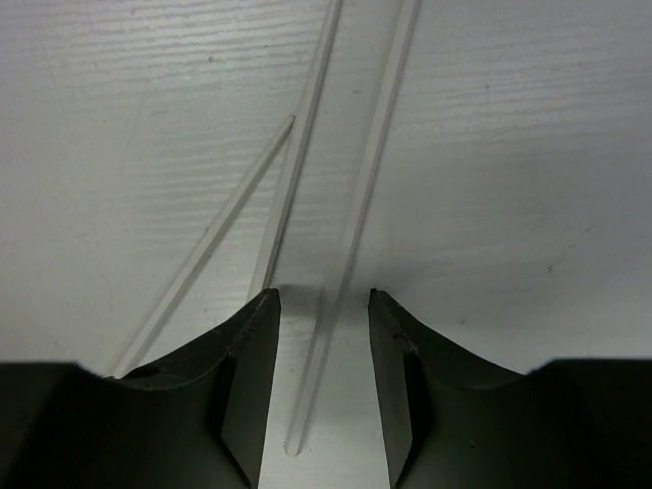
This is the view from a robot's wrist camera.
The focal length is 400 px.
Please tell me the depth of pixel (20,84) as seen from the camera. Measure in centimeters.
13.9
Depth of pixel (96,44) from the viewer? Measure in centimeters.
13.2
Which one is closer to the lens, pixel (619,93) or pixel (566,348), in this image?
pixel (619,93)
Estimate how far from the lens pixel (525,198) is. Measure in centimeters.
13.4
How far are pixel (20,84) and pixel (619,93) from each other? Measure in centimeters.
19.8
